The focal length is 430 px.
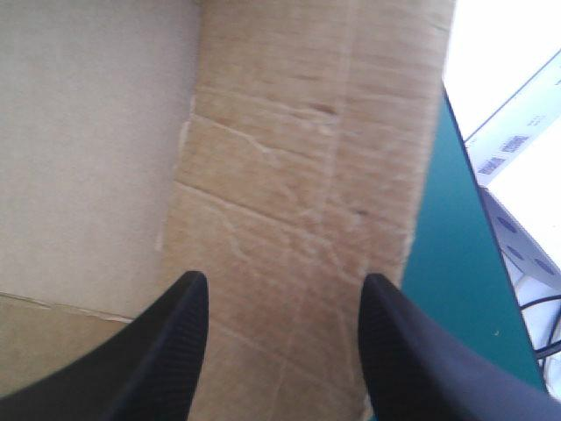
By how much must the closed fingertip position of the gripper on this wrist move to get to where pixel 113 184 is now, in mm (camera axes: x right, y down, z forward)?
(-89, -35, 108)

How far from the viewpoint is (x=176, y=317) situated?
91 millimetres

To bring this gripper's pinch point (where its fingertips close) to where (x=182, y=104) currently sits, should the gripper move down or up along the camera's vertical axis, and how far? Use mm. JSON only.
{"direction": "up", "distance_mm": 77}

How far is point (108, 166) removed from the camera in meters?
0.23

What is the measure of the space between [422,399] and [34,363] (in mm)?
239

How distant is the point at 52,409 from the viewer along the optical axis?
5.9 cm

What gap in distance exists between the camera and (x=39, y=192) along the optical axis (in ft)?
0.76

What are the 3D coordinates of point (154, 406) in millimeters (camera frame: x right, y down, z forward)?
(-22, 38, 76)

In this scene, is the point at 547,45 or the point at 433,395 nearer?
the point at 433,395

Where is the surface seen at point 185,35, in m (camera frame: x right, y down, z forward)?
(-0.048, -0.078, 0.220)

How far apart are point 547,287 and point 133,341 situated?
33.1 cm

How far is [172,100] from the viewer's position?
0.738ft

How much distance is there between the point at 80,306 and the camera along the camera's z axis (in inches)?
9.47

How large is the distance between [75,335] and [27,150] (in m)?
0.10

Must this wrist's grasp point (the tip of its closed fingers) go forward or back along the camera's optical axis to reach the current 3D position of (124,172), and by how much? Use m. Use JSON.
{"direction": "forward", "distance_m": 0.107}

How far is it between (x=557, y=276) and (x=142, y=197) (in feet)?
0.86

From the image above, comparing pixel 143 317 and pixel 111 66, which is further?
pixel 111 66

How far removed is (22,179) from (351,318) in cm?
18.8

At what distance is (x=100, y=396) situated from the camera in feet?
0.21

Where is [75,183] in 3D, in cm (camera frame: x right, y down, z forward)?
(-10.8, -0.3, 23.0)

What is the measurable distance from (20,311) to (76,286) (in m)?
0.03

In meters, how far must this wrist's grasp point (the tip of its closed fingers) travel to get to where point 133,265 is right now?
0.14

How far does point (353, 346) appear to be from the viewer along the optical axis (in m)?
0.13

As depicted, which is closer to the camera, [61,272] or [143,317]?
[143,317]

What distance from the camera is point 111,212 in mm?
233
